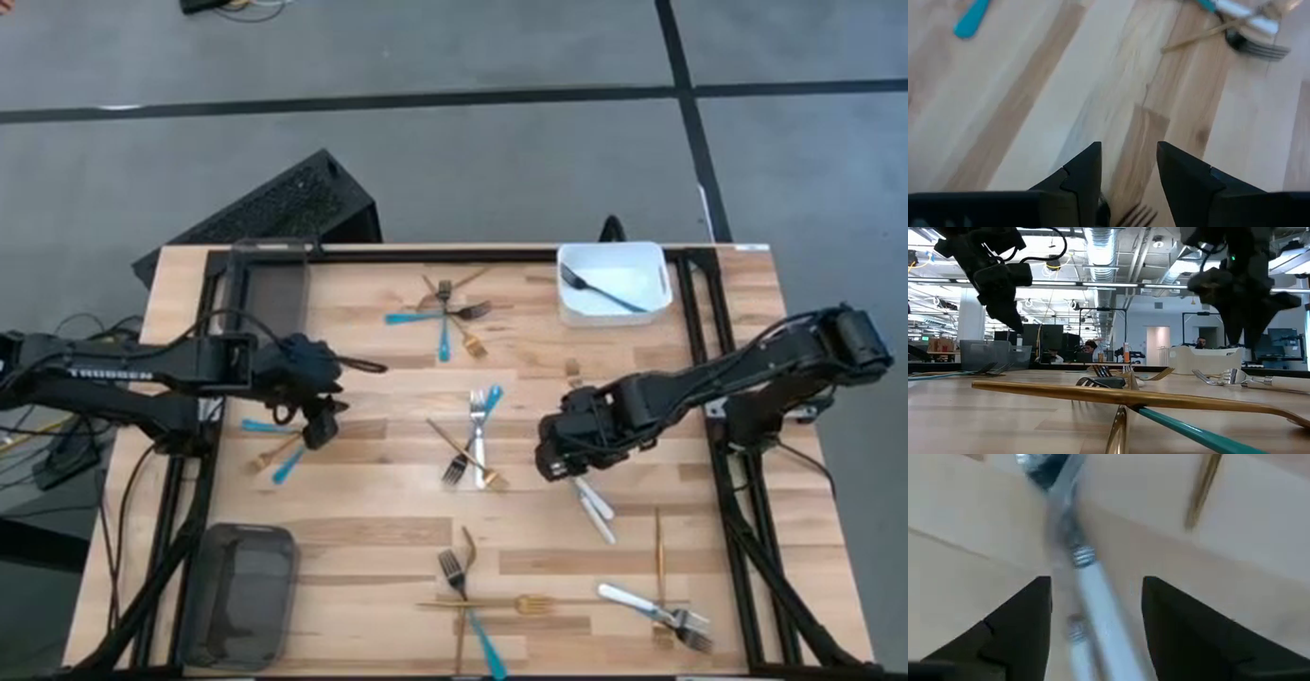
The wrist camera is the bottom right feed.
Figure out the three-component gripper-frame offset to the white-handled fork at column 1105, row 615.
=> right 0.9 cm, down 4.4 cm, forward 5.4 cm
